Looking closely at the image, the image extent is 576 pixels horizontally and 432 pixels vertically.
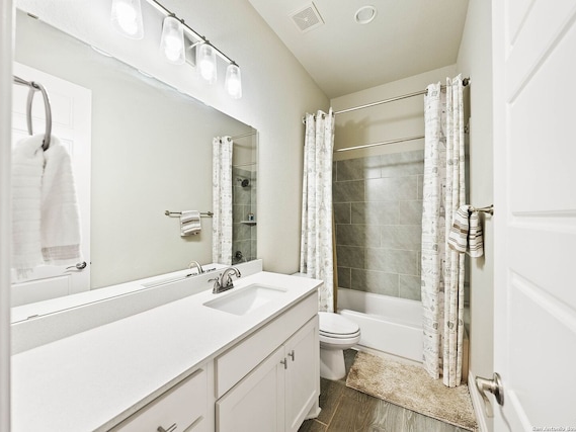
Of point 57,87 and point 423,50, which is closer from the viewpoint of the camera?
point 57,87

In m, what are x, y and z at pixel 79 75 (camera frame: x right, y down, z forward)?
(-0.79, -0.53, 0.93)

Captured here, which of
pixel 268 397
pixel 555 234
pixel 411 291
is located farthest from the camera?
pixel 411 291

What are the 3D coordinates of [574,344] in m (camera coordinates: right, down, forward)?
(0.41, 0.19, 0.33)

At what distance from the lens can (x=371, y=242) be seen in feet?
8.91

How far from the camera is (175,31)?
1.17 meters

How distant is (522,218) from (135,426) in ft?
3.30

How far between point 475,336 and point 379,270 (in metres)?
1.16

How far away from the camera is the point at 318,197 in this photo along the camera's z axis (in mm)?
2279

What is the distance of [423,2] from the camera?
1.61 metres

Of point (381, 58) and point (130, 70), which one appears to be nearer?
point (130, 70)

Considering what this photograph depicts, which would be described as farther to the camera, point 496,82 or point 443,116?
point 443,116

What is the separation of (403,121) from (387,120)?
0.55 feet

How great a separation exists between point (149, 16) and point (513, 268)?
1694mm

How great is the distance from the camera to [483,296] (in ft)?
4.38

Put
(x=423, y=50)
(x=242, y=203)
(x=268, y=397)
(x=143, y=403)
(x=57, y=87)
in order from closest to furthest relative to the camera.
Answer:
(x=143, y=403), (x=57, y=87), (x=268, y=397), (x=242, y=203), (x=423, y=50)

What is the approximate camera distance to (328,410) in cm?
153

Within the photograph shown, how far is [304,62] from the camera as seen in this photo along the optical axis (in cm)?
229

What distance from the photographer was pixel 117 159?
1046mm

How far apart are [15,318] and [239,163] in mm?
1240

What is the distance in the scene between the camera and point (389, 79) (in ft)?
8.27

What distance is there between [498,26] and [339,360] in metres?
2.02

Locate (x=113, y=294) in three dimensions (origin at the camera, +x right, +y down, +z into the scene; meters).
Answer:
(-0.71, 0.32, 1.00)
